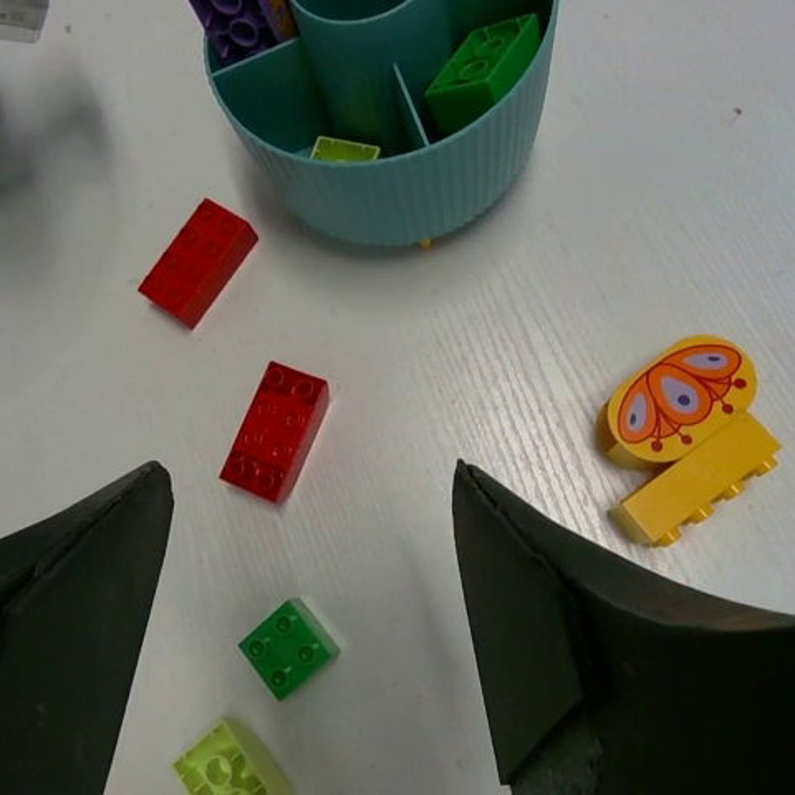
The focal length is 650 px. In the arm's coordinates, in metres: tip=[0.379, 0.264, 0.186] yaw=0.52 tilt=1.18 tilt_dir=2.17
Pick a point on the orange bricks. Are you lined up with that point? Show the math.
Orange bricks: pixel (686, 441)
Going straight down, the gripper lands at: (389, 539)
Gap right in the picture ≈ 0.125 m
Gap up in the picture ≈ 0.035 m
Picture right, in the arm's axes = (cos(yaw), sin(yaw)) = (cos(0.52), sin(0.52)) = (0.868, 0.497)
Picture up, in the arm's axes = (-sin(yaw), cos(yaw)) = (-0.497, 0.868)
Move = gap right * picture right + gap up * picture up = 0.125 * (0.868, 0.497) + 0.035 * (-0.497, 0.868) = (0.091, 0.093) m
Goal = tip + move = (0.379, 0.264) + (0.091, 0.093) = (0.470, 0.357) m
Length of the move = sqrt(0.091^2 + 0.093^2) = 0.130 m
Lined up (within 0.02 m)? 0.130 >= 0.02, so no
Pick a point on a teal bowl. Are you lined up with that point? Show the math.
Teal bowl: pixel (381, 184)
Going straight down, the gripper lands at: (389, 539)
Gap right in the picture ≈ 0.008 m
Gap up in the picture ≈ 0.134 m
Picture right, in the arm's axes = (cos(yaw), sin(yaw)) = (cos(0.52), sin(0.52)) = (0.868, 0.497)
Picture up, in the arm's axes = (-sin(yaw), cos(yaw)) = (-0.497, 0.868)
Move = gap right * picture right + gap up * picture up = 0.008 * (0.868, 0.497) + 0.134 * (-0.497, 0.868) = (-0.060, 0.120) m
Goal = tip + move = (0.379, 0.264) + (-0.060, 0.120) = (0.319, 0.384) m
Length of the move = sqrt((-0.060)^2 + 0.120^2) = 0.134 m
Lined up (within 0.02 m)? 0.134 >= 0.02, so no
